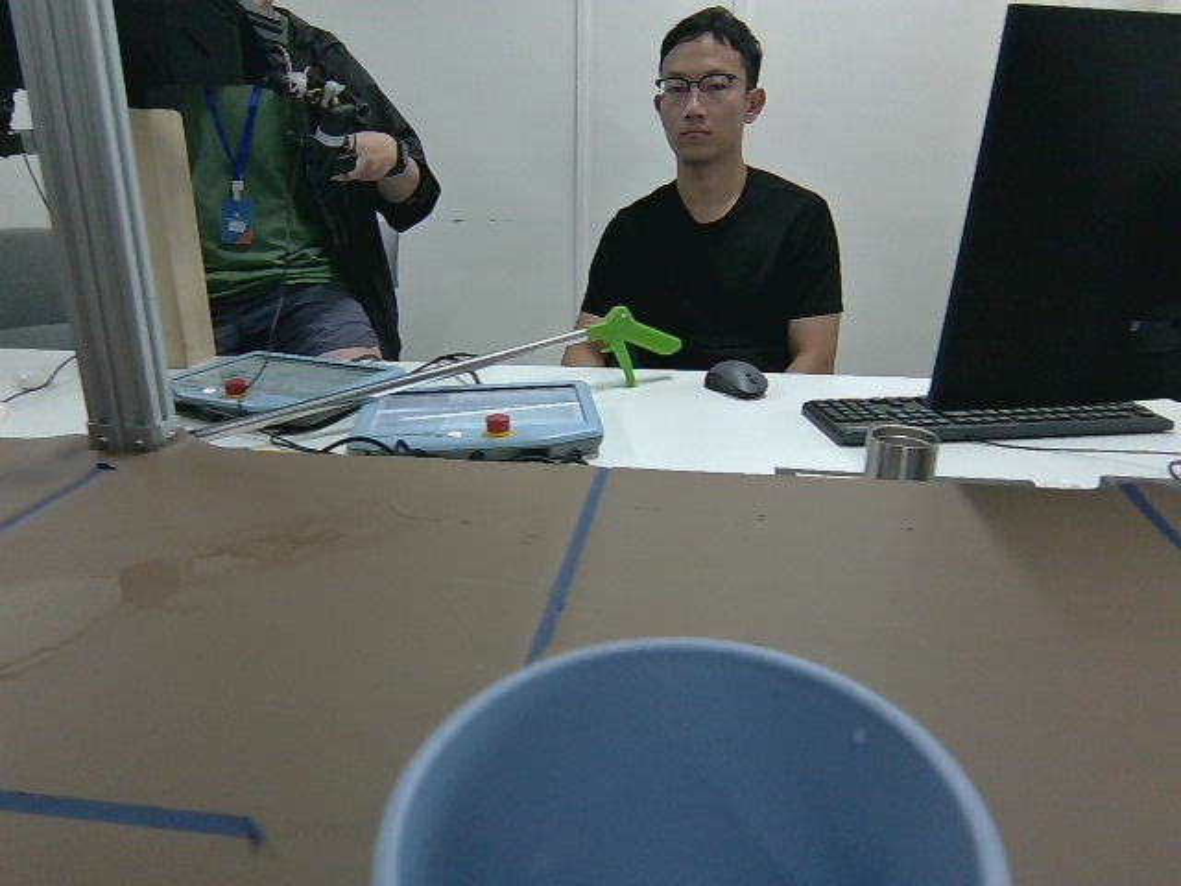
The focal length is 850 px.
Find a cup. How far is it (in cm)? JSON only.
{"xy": [899, 451], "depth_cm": 69.0}
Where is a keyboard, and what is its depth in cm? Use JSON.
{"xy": [842, 419], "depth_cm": 107.3}
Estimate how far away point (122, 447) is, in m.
0.709
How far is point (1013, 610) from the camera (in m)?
0.487
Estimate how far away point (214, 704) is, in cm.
40.4
